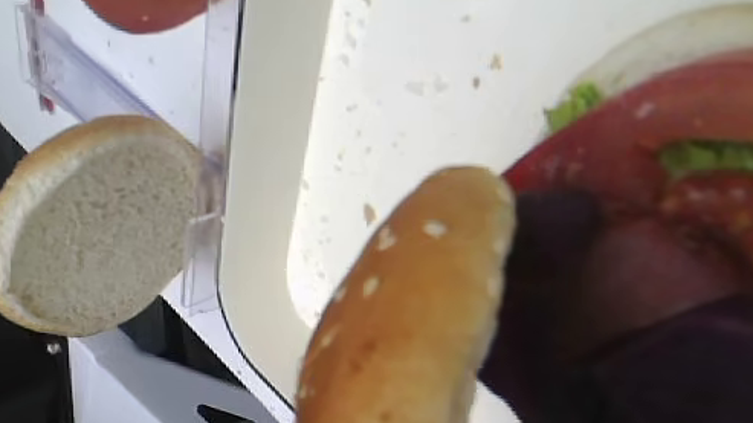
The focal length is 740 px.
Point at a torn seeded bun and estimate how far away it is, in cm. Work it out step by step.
Location: (83, 232)
Edge pixels: (26, 327), (162, 122)
Apparent size = sqrt((162 - 26)^2 + (327 - 122)^2) = 246 px
Real size: about 8.6 cm
Distance from the camera = focal length * real size / apparent size = 740 * 8.6 / 246 = 25.9 cm
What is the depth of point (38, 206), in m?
0.232
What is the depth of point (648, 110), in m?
0.127
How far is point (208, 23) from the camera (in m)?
0.206
